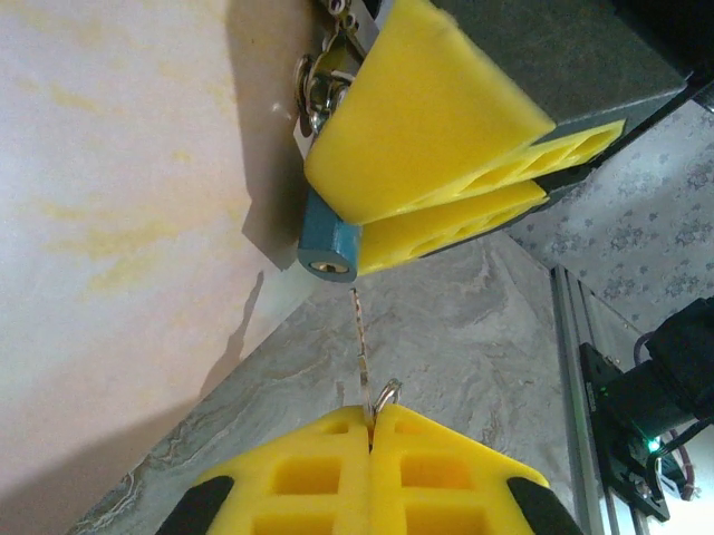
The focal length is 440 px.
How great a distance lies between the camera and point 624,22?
0.07 metres

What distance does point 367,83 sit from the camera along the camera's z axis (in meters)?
0.07

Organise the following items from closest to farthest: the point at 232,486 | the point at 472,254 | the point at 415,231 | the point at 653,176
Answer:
the point at 232,486 → the point at 415,231 → the point at 472,254 → the point at 653,176

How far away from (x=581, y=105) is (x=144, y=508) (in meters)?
0.19

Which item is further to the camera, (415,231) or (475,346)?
(475,346)

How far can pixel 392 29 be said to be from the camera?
6.5 centimetres

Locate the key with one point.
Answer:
(362, 351)

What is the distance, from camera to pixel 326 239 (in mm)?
75

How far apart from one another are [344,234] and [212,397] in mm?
168

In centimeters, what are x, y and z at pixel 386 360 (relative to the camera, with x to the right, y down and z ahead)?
(2.3, 6.5, 30.8)

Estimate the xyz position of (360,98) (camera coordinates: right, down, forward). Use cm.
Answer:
(0.1, -2.7, 6.9)

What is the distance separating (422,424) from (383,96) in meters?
0.06

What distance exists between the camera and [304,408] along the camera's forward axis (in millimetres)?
241

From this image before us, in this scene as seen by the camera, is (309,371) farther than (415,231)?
Yes

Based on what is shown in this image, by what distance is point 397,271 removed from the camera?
0.40 m

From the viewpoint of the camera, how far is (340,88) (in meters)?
0.09

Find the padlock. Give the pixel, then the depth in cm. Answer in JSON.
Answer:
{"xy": [328, 247], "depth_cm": 7.5}

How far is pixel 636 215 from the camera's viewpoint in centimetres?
63.3

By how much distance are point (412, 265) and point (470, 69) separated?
14.28 inches

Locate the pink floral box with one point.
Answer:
(112, 223)
